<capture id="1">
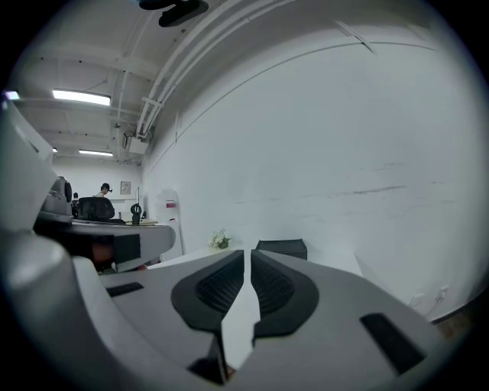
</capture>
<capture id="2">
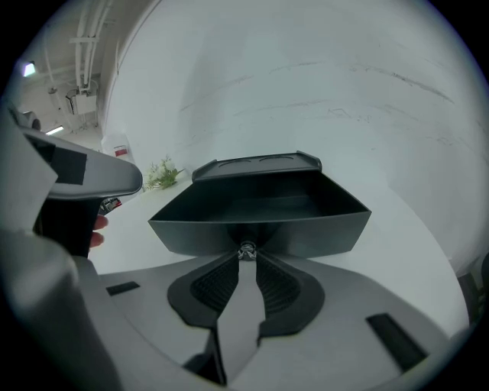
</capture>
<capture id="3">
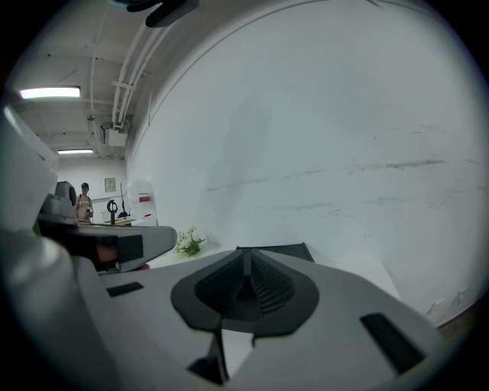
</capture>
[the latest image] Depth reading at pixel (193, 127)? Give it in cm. Roughly 58.8 centimetres from the viewpoint.
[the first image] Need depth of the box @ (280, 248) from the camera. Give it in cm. That's 50.4 centimetres.
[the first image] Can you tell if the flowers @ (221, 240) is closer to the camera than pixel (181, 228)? Yes
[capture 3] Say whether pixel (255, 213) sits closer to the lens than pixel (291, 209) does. No
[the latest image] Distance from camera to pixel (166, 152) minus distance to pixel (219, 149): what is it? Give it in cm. 32.4 centimetres more distance.
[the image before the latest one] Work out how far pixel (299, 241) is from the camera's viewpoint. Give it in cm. Somewhere near 11.2 centimetres.
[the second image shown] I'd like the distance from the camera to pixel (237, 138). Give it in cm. Pixel (237, 138) sits about 33.7 centimetres away.
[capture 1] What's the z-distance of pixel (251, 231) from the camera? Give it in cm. The depth is 74.0 centimetres.
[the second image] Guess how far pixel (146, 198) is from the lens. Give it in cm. I'd say 36.2 centimetres.
